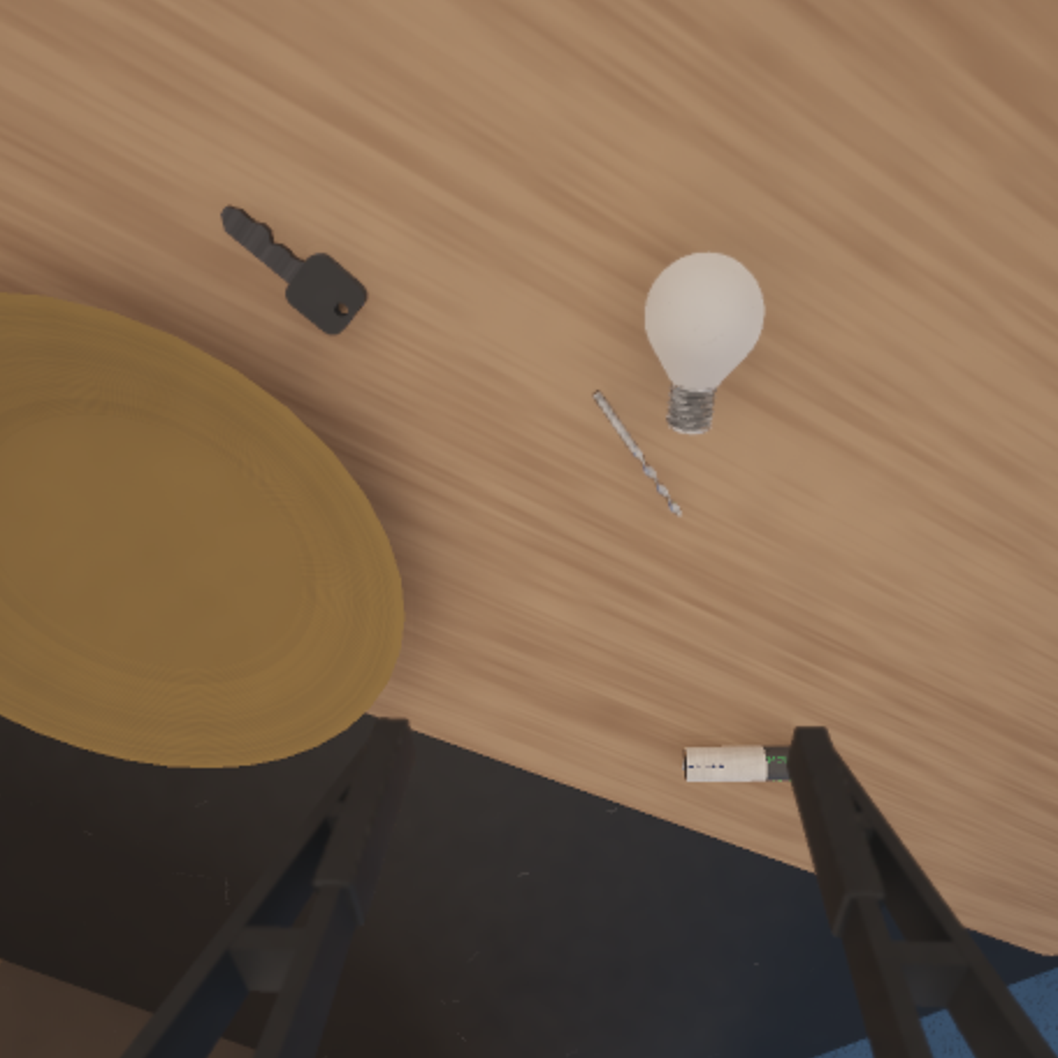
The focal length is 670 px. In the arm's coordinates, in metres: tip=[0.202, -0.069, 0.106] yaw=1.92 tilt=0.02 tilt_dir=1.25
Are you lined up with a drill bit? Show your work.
Drill bit: at (634, 448)
Spot straight below the gripper: (601, 446)
Offset right in the image ≈ 0.011 m
Offset up in the image ≈ 0.000 m
Image right, in the arm's axes = (cos(yaw), sin(yaw)) = (cos(1.92), sin(1.92)) = (-0.342, 0.940)
Image up, in the arm's axes = (-sin(yaw), cos(yaw)) = (-0.940, -0.342)
Move = offset right · image right + offset up · image up = 0.011 · (-0.342, 0.940) + 0.000 · (-0.940, -0.342) = (-0.004, 0.010) m
Target = tip + move = (0.202, -0.069) + (-0.004, 0.010) = (0.198, -0.059) m
Length of the move = √((-0.004)² + 0.010²) = 0.011 m
Lined up (within 0.02 m)? 0.011 < 0.02, so yes
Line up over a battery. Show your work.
Battery: at (736, 764)
Spot straight below the gripper: (601, 446)
Offset right in the image ≈ 0.059 m
Offset up in the image ≈ -0.142 m
Image right, in the arm's axes = (cos(yaw), sin(yaw)) = (cos(1.92), sin(1.92)) = (-0.342, 0.940)
Image up, in the arm's axes = (-sin(yaw), cos(yaw)) = (-0.940, -0.342)
Move = offset right · image right + offset up · image up = 0.059 · (-0.342, 0.940) + (-0.142) · (-0.940, -0.342) = (0.113, 0.104) m
Target = tip + move = (0.202, -0.069) + (0.113, 0.104) = (0.315, 0.035) m
Length of the move = √(0.113² + 0.104²) = 0.154 m
Lined up to begin with (within 0.02 m)? 0.154 ≥ 0.02, so no
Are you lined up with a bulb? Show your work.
Bulb: at (701, 330)
Spot straight below the gripper: (601, 446)
Offset right in the image ≈ 0.025 m
Offset up in the image ≈ 0.047 m
Image right, in the arm's axes = (cos(yaw), sin(yaw)) = (cos(1.92), sin(1.92)) = (-0.342, 0.940)
Image up, in the arm's axes = (-sin(yaw), cos(yaw)) = (-0.940, -0.342)
Move = offset right · image right + offset up · image up = 0.025 · (-0.342, 0.940) + 0.047 · (-0.940, -0.342) = (-0.053, 0.007) m
Target = tip + move = (0.202, -0.069) + (-0.053, 0.007) = (0.149, -0.062) m
Length of the move = √((-0.053)² + 0.007²) = 0.053 m
Lined up (within 0.02 m)? 0.053 ≥ 0.02, so no
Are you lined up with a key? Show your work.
Key: at (305, 277)
Spot straight below the gripper: (601, 446)
Offset right in the image ≈ -0.085 m
Offset up in the image ≈ 0.053 m
Image right, in the arm's axes = (cos(yaw), sin(yaw)) = (cos(1.92), sin(1.92)) = (-0.342, 0.940)
Image up, in the arm's axes = (-sin(yaw), cos(yaw)) = (-0.940, -0.342)
Move = offset right · image right + offset up · image up = -0.085 · (-0.342, 0.940) + 0.053 · (-0.940, -0.342) = (-0.021, -0.098) m
Target = tip + move = (0.202, -0.069) + (-0.021, -0.098) = (0.181, -0.167) m
Length of the move = √((-0.021)² + (-0.098)²) = 0.100 m
Lined up (within 0.02 m)? 0.100 ≥ 0.02, so no
